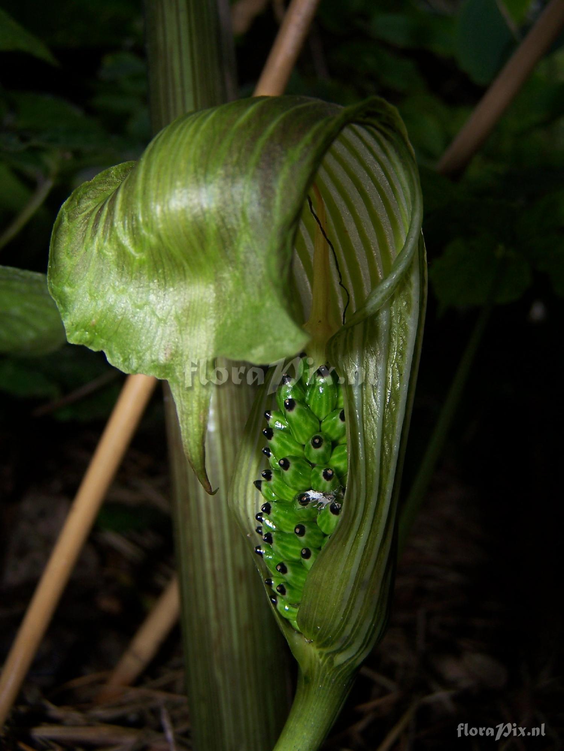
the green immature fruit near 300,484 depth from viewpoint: 13 centimetres
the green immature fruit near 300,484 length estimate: 4 centimetres
